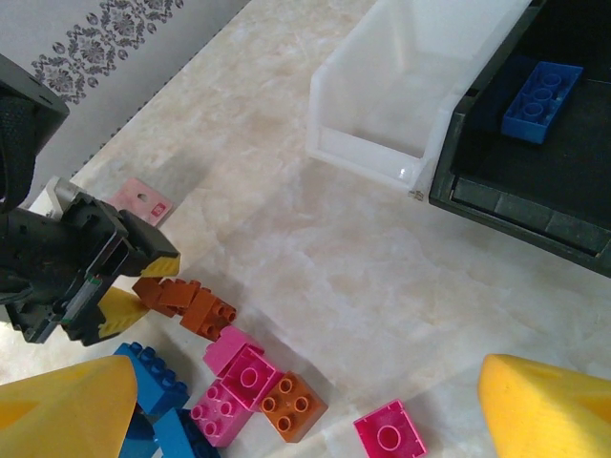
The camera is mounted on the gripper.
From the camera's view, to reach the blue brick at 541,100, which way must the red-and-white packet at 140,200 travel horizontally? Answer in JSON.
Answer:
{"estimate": "right"}
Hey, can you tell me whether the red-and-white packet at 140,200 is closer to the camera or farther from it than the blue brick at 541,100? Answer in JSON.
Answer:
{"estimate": "farther"}
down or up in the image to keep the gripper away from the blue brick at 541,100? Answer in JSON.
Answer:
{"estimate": "down"}
